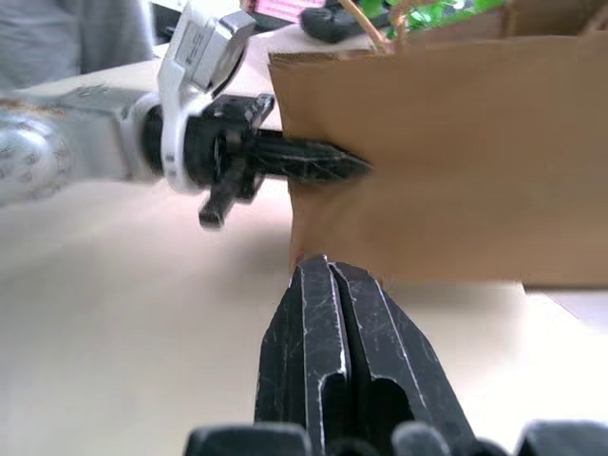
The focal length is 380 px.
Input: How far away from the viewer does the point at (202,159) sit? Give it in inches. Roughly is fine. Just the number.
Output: 9
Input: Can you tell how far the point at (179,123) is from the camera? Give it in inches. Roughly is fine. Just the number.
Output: 9
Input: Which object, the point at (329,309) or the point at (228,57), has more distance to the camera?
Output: point at (228,57)
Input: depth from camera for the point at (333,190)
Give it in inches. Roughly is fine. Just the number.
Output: 9
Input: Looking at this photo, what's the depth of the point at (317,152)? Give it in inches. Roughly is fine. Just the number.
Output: 8
